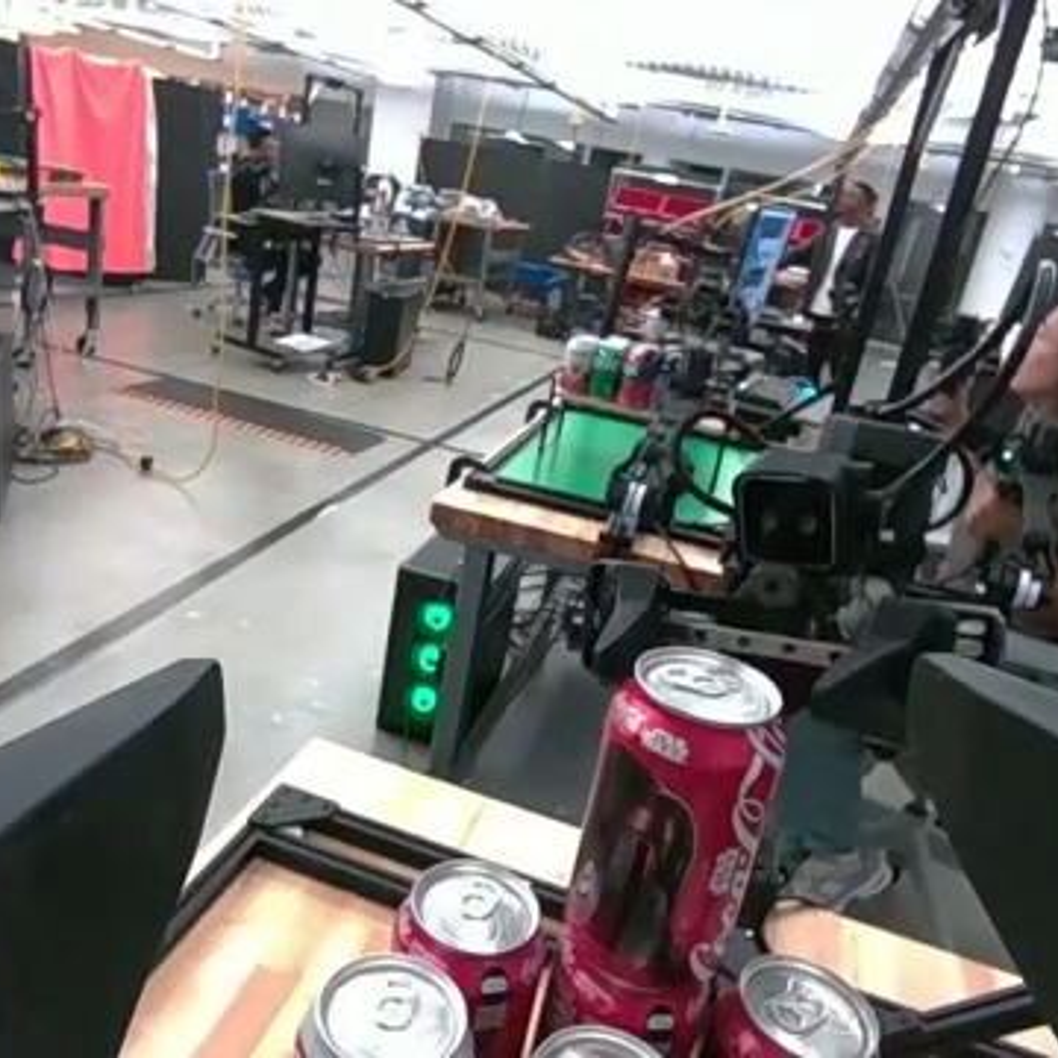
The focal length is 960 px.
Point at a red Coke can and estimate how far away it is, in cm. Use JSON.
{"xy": [792, 1012], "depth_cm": 36.6}
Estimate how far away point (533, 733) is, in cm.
260.7
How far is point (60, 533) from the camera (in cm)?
346.3
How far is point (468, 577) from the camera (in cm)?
198.1
